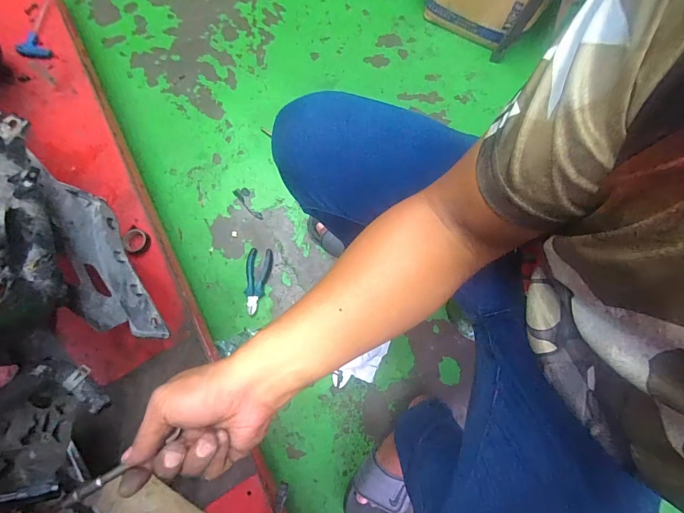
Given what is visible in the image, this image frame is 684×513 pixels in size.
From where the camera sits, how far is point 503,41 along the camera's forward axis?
3.091 feet

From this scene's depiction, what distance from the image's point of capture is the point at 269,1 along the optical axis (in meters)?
1.034

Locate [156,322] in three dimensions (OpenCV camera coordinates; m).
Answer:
(-0.213, 0.076, 0.406)

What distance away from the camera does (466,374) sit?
77.4cm

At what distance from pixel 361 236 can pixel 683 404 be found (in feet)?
0.805

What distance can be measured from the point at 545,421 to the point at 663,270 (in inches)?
9.22

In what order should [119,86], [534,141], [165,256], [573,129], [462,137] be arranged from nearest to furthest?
[573,129] → [534,141] → [462,137] → [165,256] → [119,86]

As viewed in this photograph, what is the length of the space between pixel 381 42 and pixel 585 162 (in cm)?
96.5

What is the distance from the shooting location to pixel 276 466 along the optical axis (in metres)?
0.727

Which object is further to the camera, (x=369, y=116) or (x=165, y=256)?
(x=165, y=256)

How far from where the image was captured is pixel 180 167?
3.000 feet

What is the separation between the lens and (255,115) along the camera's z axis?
0.936 meters

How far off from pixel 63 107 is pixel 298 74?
556 mm

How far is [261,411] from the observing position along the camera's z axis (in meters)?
0.302

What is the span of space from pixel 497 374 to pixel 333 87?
871mm

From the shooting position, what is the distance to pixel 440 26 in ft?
3.289

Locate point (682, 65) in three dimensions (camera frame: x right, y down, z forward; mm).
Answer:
(144, -81, 150)

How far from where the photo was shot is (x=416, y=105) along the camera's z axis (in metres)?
0.952

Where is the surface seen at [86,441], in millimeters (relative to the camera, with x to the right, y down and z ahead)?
(-440, 319, 608)

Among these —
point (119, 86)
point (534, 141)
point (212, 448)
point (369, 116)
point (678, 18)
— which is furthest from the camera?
point (119, 86)

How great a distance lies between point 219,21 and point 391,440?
1168mm

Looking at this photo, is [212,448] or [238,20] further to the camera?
[238,20]
